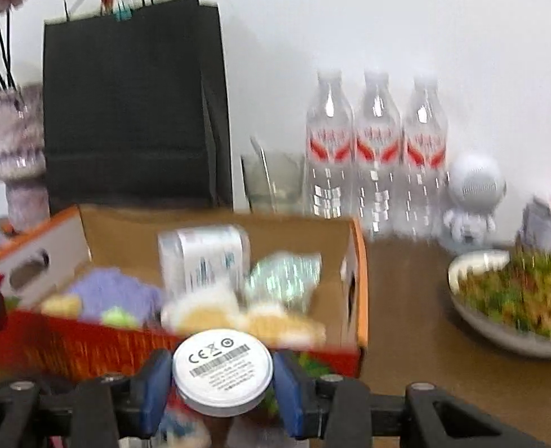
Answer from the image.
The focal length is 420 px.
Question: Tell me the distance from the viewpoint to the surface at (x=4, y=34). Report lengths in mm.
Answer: 581

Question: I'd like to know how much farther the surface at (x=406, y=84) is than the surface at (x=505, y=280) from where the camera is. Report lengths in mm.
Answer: 185

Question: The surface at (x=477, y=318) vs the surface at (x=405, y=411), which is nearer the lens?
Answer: surface at (x=405, y=411)

